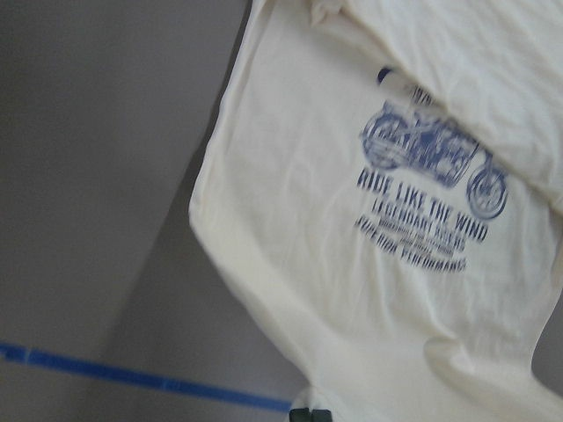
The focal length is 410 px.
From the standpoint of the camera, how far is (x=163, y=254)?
311 millimetres

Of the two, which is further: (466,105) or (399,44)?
(466,105)

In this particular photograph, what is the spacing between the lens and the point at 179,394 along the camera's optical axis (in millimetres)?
323

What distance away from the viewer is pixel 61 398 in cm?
29.5

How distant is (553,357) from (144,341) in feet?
1.426

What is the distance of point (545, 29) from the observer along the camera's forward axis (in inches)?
15.85

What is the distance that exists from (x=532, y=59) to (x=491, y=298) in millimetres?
243

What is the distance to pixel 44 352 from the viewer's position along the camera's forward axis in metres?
0.289

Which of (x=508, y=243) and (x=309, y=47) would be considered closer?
(x=309, y=47)

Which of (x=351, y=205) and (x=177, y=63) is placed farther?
(x=351, y=205)

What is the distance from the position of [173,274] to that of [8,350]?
12.1 cm

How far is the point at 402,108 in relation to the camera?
36.4 cm

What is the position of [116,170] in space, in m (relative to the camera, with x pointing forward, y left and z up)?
(0.295, 0.119, 0.031)

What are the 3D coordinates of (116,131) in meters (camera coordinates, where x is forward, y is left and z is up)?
(0.293, 0.119, 0.059)

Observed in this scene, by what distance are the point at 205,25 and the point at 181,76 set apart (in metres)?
0.043

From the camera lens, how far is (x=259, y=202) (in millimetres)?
328

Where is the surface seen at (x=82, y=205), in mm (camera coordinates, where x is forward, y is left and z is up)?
(290, 142, 6)

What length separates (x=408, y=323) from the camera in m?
0.385

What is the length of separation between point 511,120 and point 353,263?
216mm

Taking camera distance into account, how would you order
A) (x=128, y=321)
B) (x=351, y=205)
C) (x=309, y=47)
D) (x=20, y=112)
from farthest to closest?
(x=351, y=205), (x=309, y=47), (x=128, y=321), (x=20, y=112)

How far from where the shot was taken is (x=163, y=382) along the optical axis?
0.318 metres

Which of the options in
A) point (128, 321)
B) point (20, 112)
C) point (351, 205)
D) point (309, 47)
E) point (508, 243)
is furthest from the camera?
point (508, 243)

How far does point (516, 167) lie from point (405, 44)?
0.172m
